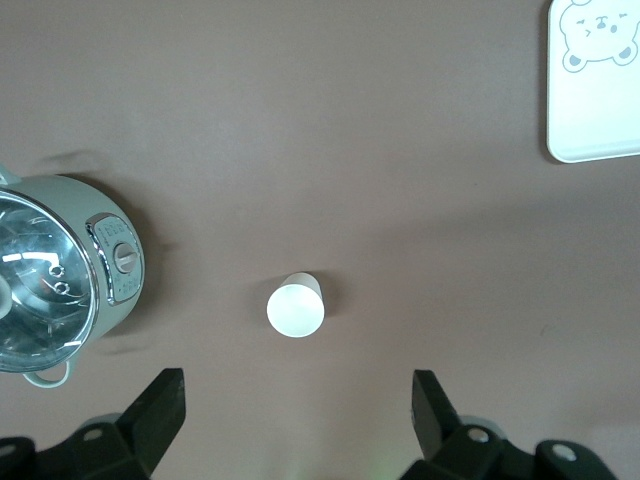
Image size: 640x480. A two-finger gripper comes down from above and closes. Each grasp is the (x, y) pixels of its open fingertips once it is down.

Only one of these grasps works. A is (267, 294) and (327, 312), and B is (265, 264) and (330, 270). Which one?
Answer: A

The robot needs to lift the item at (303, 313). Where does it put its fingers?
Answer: [[265, 294], [329, 312]]

